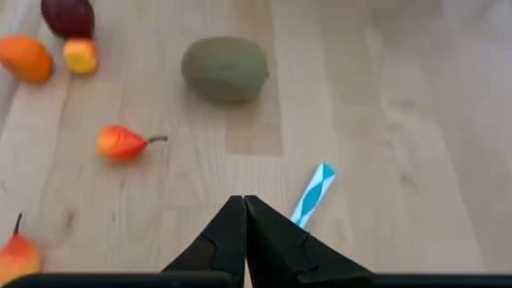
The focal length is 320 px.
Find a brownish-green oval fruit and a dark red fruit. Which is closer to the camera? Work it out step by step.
Brownish-green oval fruit: at (223, 62), depth ≈ 25.3 cm
Dark red fruit: at (67, 12), depth ≈ 29.2 cm
Compare the depths: 25.3 < 29.2
Closer: brownish-green oval fruit
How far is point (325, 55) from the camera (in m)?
0.320
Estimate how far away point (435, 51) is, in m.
0.325
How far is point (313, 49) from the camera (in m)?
0.323
